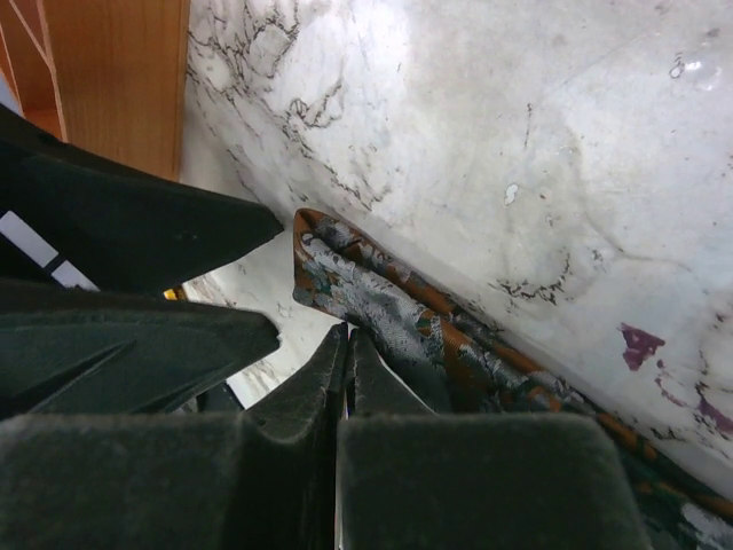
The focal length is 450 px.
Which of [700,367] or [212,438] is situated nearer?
[212,438]

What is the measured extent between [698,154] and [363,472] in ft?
0.23

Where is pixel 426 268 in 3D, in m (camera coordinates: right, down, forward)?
(0.015, -0.003, 0.121)

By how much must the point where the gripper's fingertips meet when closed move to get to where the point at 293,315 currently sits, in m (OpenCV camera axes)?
(-0.026, -0.004, 0.039)

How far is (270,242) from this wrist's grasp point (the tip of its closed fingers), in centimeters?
6.0

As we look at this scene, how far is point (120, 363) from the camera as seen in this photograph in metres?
0.11

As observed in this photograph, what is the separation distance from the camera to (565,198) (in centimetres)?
8.7

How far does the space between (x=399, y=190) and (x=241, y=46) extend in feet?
0.28

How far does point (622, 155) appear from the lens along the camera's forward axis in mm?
77

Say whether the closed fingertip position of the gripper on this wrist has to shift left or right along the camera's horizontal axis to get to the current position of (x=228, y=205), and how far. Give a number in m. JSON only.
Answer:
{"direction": "left", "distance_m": 0.045}

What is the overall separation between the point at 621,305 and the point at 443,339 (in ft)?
0.13

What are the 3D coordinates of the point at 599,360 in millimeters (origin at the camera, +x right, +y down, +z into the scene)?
(47, 17, 92)

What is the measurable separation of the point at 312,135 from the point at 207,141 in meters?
0.08

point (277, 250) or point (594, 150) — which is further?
point (277, 250)

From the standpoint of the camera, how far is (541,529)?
0.03 meters

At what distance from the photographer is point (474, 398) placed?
0.11 meters

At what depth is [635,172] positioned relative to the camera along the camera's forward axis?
7.6 centimetres

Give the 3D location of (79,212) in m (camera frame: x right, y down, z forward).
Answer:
(-0.099, -0.022, 0.151)

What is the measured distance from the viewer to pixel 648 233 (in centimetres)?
7.8

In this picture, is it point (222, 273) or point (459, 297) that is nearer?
point (459, 297)

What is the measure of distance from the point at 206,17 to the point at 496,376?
6.35 inches

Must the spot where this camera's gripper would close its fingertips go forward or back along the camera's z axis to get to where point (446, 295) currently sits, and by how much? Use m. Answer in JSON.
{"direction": "back", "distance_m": 0.030}

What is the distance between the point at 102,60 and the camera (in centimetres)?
16.7

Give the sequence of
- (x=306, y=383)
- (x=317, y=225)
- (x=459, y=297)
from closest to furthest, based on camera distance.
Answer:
1. (x=306, y=383)
2. (x=459, y=297)
3. (x=317, y=225)

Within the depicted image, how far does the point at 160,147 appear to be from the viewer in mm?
214

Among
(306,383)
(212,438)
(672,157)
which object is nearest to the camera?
(212,438)

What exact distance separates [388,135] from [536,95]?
4.1cm
